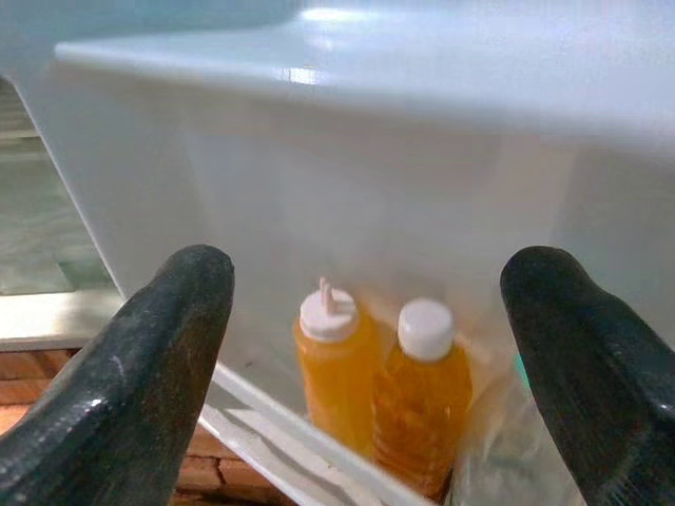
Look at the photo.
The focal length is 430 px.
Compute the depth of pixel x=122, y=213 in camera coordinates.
About 294 millimetres.
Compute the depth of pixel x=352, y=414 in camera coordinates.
About 279 millimetres.
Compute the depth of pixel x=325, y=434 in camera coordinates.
About 255 millimetres.
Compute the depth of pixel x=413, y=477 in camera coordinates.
About 237 millimetres.
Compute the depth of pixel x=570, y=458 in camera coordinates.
About 76 millimetres.
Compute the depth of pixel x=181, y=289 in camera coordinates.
About 78 millimetres.
